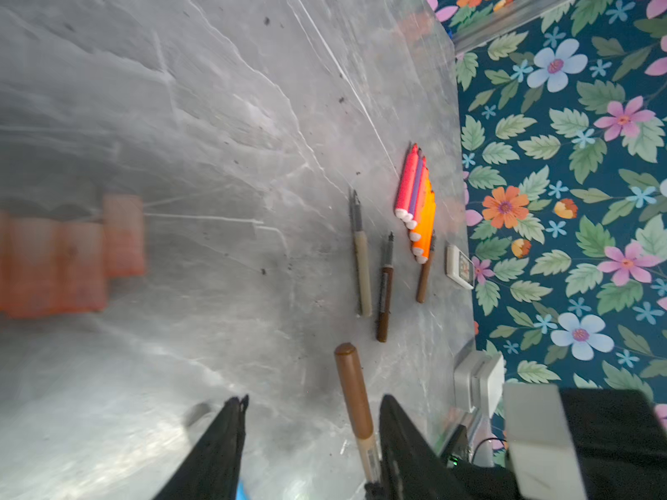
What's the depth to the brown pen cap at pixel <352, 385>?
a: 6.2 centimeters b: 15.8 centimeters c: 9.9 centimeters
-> b
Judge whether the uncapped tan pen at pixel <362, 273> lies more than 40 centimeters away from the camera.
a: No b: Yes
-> a
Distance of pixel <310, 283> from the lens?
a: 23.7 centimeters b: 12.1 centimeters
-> a
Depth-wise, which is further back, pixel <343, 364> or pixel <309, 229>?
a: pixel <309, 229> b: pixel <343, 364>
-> a
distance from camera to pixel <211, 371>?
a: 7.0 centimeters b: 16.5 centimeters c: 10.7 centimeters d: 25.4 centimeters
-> b
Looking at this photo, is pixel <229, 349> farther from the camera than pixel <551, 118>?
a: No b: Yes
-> a
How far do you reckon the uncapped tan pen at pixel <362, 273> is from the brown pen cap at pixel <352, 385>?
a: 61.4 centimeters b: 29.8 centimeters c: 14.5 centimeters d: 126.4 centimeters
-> c
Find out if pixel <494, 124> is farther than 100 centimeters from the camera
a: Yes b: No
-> b
